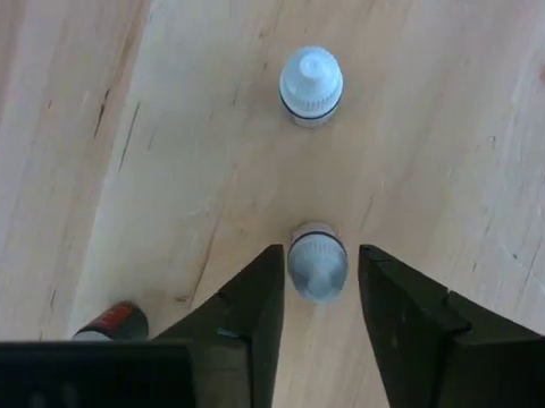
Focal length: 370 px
**Question:** Taking point [405, 331] as the closer one, how much farther is point [124, 290], in inches? Just the number.
**Answer:** 2.7

**Question:** What distance is there between the red bottle at [126, 321] and point [405, 331], in inches? Just the number.
**Answer:** 4.0

**Question:** Of the red bottle at [126, 321] and point [256, 275], which sits deeper in the scene?
**Answer:** red bottle at [126, 321]

**Question:** What distance is point [118, 305] from the camera at, in inches? Just the number.
**Answer:** 5.6

**Question:** In this image, which is closer: point [83, 146] or point [215, 331]?
**Answer:** point [215, 331]

**Question:** Between point [215, 331] and point [83, 146], how far is it, in inches? Just the number.
**Answer:** 4.3

**Question:** At what distance from the camera does point [203, 253] appear, in inches? Just the number.
**Answer:** 5.5

**Question:** dist point [118, 305] to point [203, 253], in inches? Just the number.
**Answer:** 1.5

